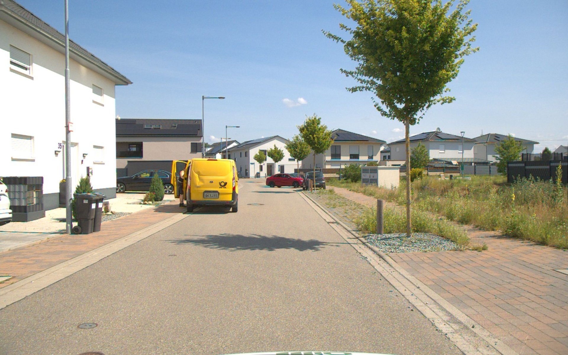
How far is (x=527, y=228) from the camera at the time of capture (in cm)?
1046

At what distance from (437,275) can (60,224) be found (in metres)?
10.9

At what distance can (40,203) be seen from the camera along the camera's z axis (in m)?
15.2

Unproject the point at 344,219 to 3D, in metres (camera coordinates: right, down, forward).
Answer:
(1.88, 1.45, 15.93)

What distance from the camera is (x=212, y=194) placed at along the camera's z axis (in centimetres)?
1778

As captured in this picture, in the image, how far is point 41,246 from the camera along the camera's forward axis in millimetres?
9714

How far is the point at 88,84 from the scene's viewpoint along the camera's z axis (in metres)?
20.9

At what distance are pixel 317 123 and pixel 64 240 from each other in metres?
27.0

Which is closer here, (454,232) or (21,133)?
(454,232)

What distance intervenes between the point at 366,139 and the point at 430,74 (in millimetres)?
67334

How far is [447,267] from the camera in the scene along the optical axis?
7.83 meters

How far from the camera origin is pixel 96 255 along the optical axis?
8.95 m

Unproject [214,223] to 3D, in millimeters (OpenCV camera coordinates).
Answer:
(-2296, 1446, 14774)

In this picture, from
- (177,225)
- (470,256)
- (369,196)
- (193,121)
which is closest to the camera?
(470,256)

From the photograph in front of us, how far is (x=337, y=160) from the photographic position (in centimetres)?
7565

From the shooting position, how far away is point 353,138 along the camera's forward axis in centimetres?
7631

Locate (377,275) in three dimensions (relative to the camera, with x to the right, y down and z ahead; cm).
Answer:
(140, 150, 747)

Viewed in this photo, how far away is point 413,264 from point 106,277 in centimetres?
499

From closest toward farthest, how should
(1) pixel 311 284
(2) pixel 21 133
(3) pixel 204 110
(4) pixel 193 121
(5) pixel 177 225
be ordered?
1. (1) pixel 311 284
2. (5) pixel 177 225
3. (2) pixel 21 133
4. (3) pixel 204 110
5. (4) pixel 193 121

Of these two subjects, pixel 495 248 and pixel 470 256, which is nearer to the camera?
pixel 470 256

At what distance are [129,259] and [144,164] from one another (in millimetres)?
61445

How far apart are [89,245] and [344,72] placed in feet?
21.4

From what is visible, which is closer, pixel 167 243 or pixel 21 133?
pixel 167 243
